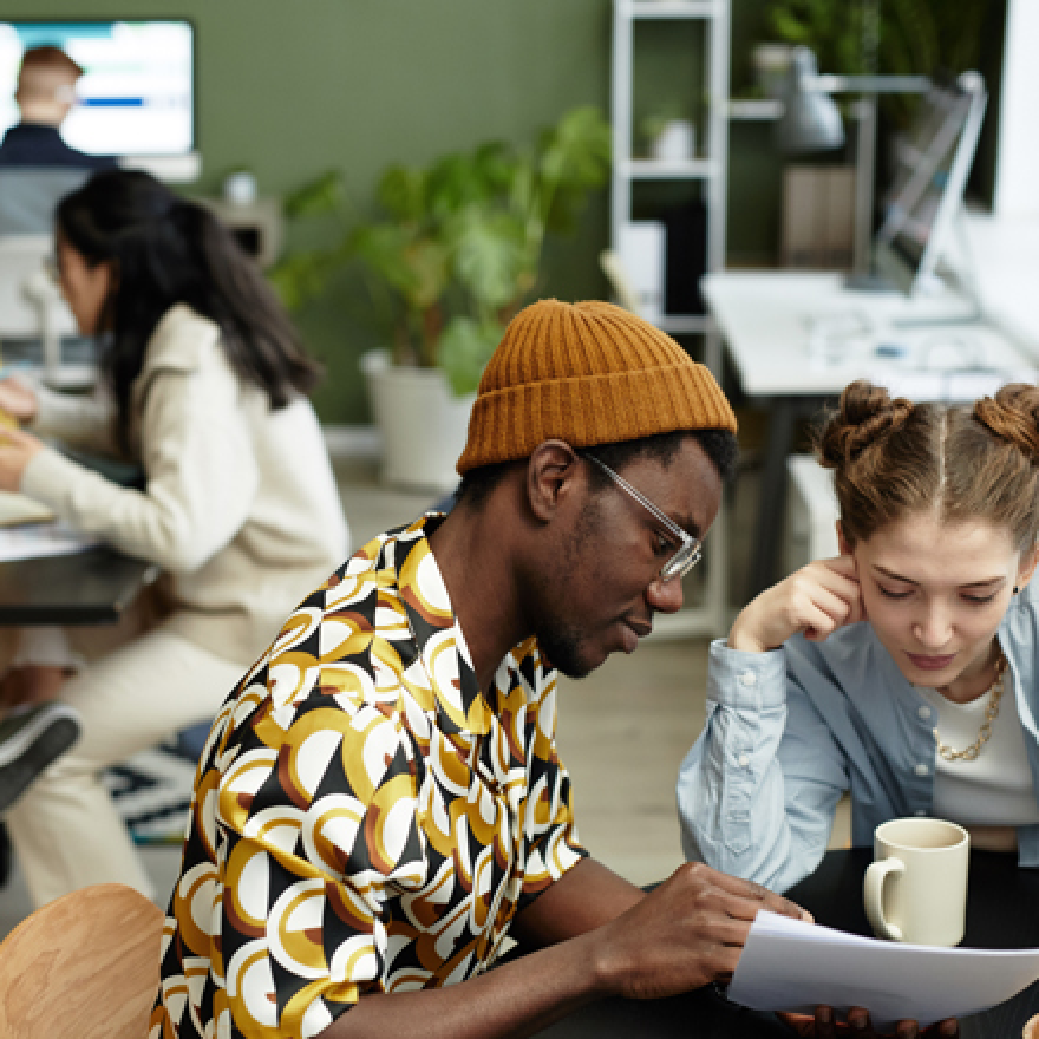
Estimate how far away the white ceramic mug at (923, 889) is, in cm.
124.2
